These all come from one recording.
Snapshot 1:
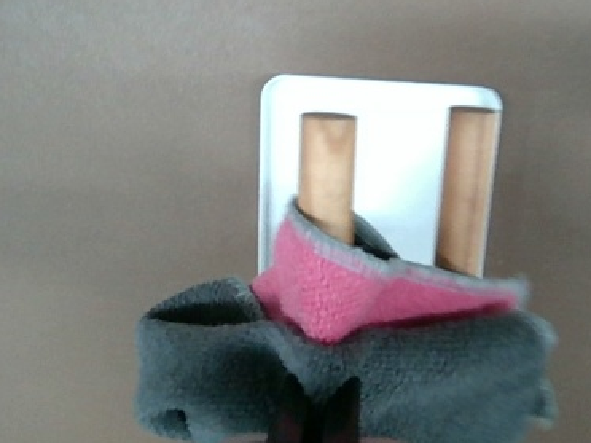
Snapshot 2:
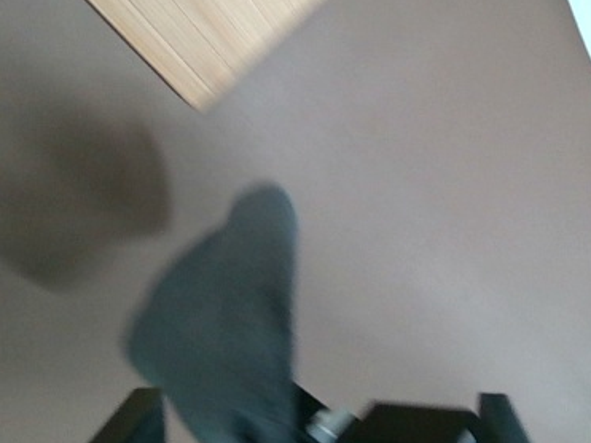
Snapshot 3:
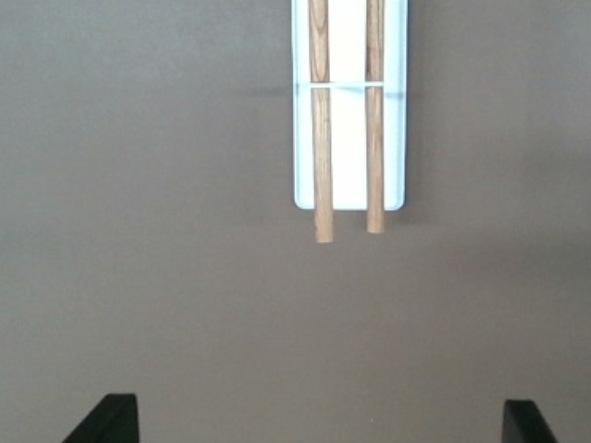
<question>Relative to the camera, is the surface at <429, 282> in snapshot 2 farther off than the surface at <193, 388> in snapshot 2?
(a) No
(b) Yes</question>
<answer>(b) Yes</answer>
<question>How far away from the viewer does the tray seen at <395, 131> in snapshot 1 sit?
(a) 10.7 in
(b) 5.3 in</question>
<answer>(a) 10.7 in</answer>
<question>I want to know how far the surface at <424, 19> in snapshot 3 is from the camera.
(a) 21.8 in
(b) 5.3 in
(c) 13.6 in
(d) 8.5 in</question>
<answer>(a) 21.8 in</answer>
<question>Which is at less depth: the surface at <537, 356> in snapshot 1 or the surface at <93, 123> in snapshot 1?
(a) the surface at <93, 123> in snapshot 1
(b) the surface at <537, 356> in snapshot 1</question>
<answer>(b) the surface at <537, 356> in snapshot 1</answer>
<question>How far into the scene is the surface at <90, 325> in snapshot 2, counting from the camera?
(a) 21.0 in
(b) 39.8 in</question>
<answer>(a) 21.0 in</answer>
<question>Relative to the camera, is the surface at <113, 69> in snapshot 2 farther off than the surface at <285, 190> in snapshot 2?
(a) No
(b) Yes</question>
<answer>(a) No</answer>
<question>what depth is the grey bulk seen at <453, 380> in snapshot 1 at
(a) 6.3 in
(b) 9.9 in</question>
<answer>(a) 6.3 in</answer>
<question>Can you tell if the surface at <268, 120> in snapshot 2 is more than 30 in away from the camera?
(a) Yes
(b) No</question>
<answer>(b) No</answer>
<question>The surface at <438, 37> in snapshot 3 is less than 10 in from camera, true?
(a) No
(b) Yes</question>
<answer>(a) No</answer>
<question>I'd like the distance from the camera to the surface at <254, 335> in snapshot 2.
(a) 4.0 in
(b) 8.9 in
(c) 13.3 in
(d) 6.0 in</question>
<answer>(c) 13.3 in</answer>
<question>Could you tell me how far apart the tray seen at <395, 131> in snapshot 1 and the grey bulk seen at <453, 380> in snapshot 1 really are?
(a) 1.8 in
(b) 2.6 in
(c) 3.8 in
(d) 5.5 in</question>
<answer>(d) 5.5 in</answer>
